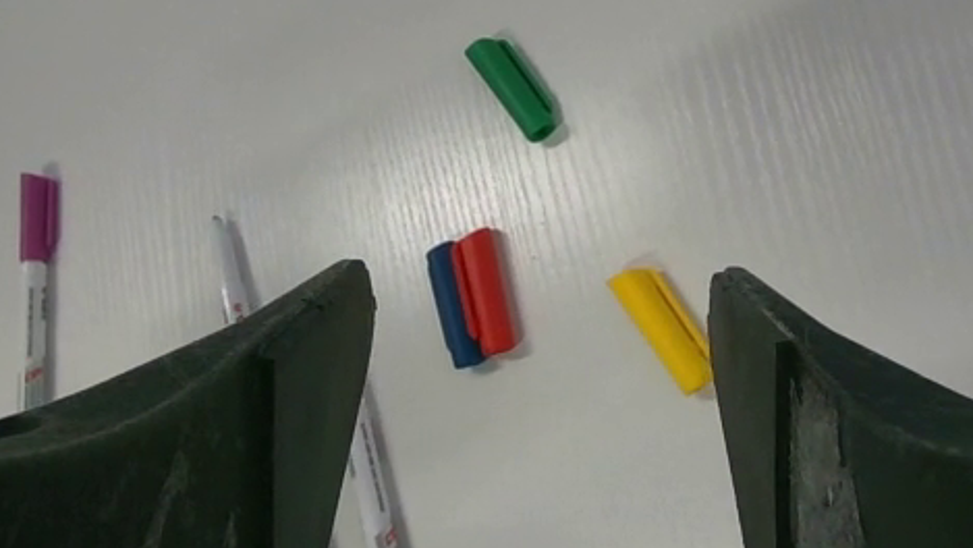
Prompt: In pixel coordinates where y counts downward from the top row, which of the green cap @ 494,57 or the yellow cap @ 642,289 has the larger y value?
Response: the yellow cap

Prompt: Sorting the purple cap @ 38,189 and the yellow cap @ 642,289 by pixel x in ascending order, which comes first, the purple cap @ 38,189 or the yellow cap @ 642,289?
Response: the purple cap

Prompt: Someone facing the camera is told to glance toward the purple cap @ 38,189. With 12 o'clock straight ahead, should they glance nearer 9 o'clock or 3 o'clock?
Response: 3 o'clock

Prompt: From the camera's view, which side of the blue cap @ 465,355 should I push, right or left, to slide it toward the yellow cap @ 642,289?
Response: left

